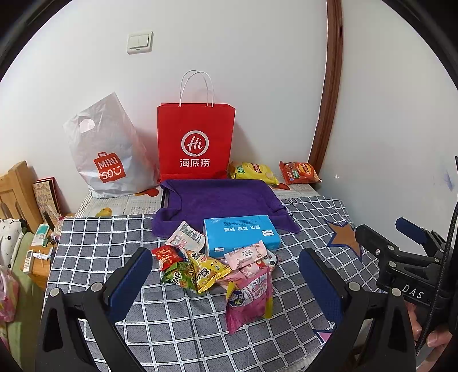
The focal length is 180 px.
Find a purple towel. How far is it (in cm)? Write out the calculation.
Location: (194, 200)
Endpoints: (160, 209), (281, 204)
Apparent size = sqrt((281 - 160)^2 + (209 - 204)^2) = 121 px
Real size: about 33.3 cm
Distance = focal length * real size / apparent size = 180 * 33.3 / 121 = 49.5 cm
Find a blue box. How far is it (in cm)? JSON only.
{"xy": [228, 234], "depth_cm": 35.1}
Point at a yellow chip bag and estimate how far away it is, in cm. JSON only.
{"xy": [239, 171], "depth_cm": 63.0}
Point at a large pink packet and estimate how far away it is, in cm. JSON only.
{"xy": [250, 300], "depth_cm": 22.6}
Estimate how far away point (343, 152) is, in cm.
62.4
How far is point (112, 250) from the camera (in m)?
0.332
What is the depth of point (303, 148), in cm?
77.3
